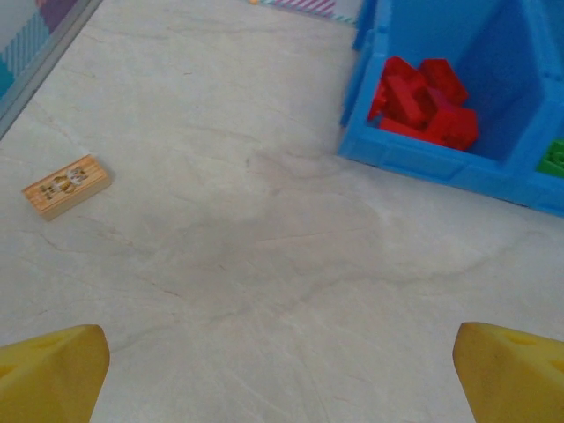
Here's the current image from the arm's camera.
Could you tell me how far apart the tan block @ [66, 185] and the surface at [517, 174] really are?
Approximately 38.6 centimetres.
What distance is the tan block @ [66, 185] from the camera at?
It's 28.3 centimetres away.
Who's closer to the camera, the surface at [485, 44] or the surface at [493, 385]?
The surface at [493, 385] is closer to the camera.
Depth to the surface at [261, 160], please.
Close to 34.0 centimetres.
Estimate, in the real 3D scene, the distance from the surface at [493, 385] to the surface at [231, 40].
43.5 centimetres or so.
